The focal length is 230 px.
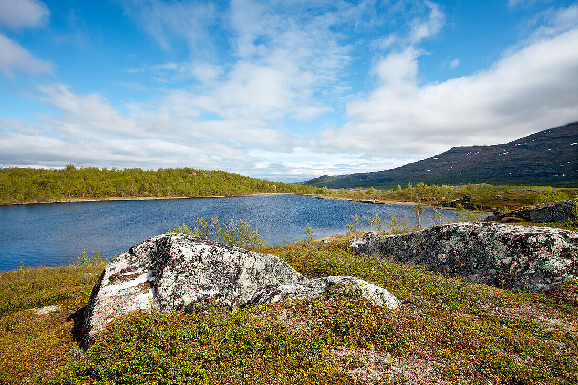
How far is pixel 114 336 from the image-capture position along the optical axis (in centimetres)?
636

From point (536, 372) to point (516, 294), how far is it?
20.5ft

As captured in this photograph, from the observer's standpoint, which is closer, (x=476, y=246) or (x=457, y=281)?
(x=457, y=281)

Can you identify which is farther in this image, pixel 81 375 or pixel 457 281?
pixel 457 281

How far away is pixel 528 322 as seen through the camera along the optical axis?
23.0ft

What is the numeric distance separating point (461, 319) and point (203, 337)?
297 inches

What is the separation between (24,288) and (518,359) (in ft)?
88.4

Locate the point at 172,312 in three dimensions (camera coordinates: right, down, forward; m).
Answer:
(-3.92, 4.05, 7.74)

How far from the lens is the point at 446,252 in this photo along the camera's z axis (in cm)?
1325

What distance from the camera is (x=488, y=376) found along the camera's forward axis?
4.80m

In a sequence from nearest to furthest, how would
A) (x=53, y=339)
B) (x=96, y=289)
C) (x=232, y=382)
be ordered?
(x=232, y=382)
(x=53, y=339)
(x=96, y=289)

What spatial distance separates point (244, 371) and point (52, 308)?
38.5 feet

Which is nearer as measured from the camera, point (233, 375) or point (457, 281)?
point (233, 375)

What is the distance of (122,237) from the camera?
50.8 meters

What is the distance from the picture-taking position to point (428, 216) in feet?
257

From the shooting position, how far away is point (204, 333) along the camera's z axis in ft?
20.8

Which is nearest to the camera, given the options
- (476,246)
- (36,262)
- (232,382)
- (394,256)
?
(232,382)

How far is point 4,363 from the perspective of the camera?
617cm

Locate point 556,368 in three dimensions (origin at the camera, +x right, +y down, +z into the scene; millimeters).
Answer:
(5756, 3785, 4941)

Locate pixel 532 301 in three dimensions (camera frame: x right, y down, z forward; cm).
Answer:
(933, 417, 880)

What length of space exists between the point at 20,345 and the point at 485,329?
1385cm

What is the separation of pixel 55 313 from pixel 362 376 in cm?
1291

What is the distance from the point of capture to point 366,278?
37.6 feet
